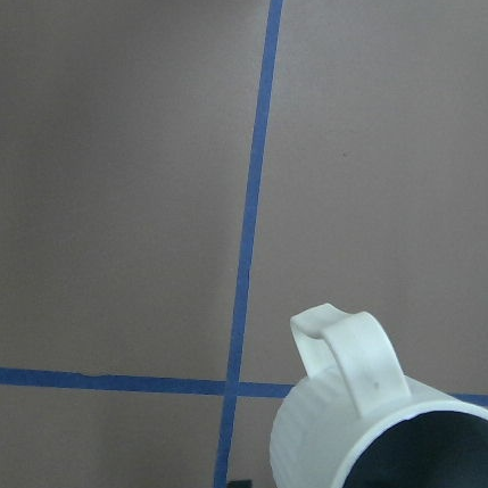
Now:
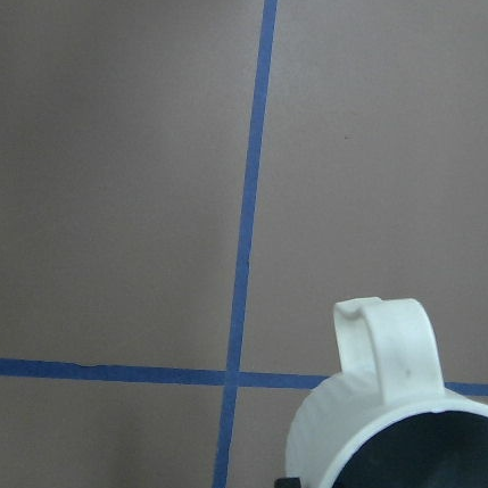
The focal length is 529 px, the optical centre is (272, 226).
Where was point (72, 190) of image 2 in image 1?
[79, 206]
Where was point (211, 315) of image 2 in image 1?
[212, 327]
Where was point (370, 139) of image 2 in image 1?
[368, 156]
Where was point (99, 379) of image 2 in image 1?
[104, 389]
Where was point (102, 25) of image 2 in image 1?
[110, 46]
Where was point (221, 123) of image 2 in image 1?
[224, 141]
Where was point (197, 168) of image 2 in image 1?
[200, 185]
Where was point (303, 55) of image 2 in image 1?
[303, 74]
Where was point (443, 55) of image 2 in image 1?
[439, 74]
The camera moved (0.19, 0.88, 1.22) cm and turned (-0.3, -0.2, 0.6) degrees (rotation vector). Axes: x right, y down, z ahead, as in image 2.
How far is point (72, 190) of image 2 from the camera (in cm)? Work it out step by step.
Same point in image 1: (79, 206)
Lens distortion: small
With the camera's turn undone = (79, 206) rotated by (0.3, 0.2, -0.6) degrees = (81, 205)
Disparity in y = 205 - 190 = 15 px
Pixels from centre = 205 - 226 = -21 px
Depth = (focal length * move down - pixels from centre * move ahead) / disparity = (529 * 0.88 - (-21) * 1.22) / 15 = (465.52 - (-25.62)) / 15 = 491.14 / 15 = 32.7 cm
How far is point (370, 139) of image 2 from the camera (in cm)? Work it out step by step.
Same point in image 1: (368, 156)
Lens distortion: small
With the camera's turn undone = (368, 156) rotated by (0.3, 0.2, -0.6) degrees = (369, 152)
Disparity in y = 152 - 139 = 13 px
Pixels from centre = 152 - 226 = -74 px
Depth = (focal length * move down - pixels from centre * move ahead) / disparity = (529 * 0.88 - (-74) * 1.22) / 13 = (465.52 - (-90.28)) / 13 = 555.8 / 13 = 42.8 cm
